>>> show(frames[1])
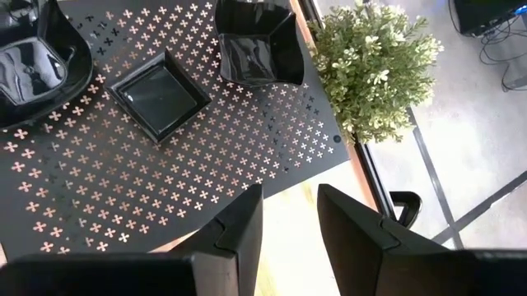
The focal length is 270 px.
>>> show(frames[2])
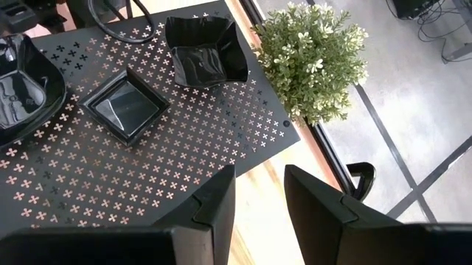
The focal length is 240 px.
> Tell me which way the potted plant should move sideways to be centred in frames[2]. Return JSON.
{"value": "left"}
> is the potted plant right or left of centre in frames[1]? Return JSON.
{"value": "right"}
